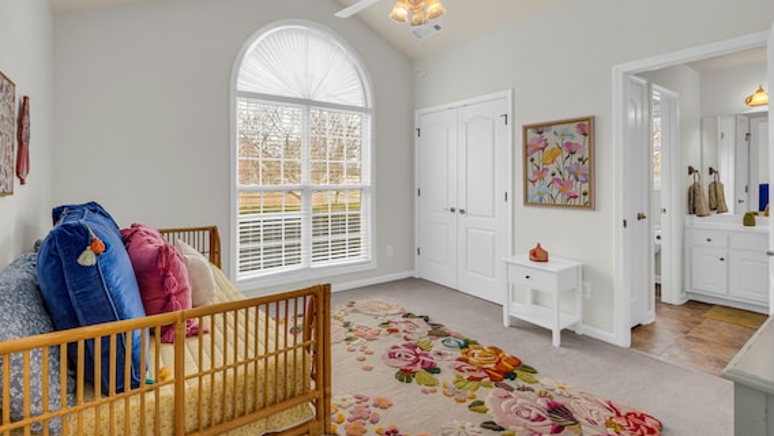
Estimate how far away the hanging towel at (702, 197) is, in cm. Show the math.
Opposite edges: (697, 181), (703, 217)
Physical size ≈ 34.8 cm
Size in the image = √((703 − 697)² + (217 − 181)²) = 36 px
Focal length ≈ 400 px
Depth = focal length × physical size / size in the image = 400 × 34.8 / 36 = 386.7 cm
